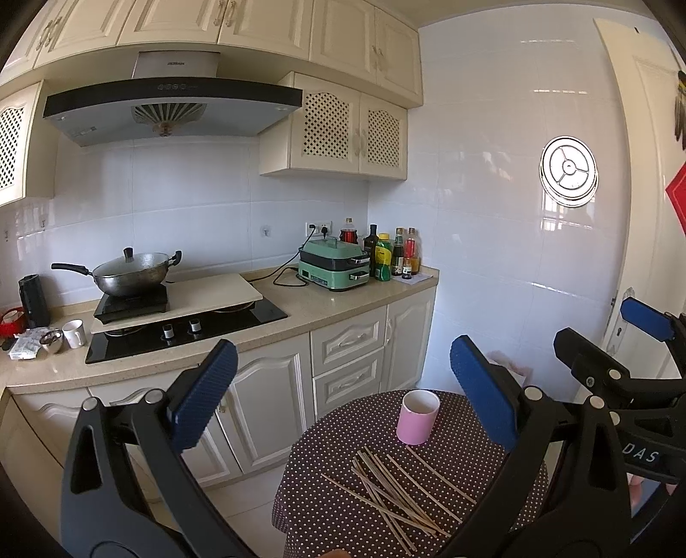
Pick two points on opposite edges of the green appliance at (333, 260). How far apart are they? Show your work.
Physical span ≈ 35.7 cm
Endpoints: (300, 248), (369, 274)
Span in pixels = sqrt((369 - 300)^2 + (274 - 248)^2) = 74 px
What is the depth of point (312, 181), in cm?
142.2
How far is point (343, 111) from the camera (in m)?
1.081
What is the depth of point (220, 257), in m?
1.181
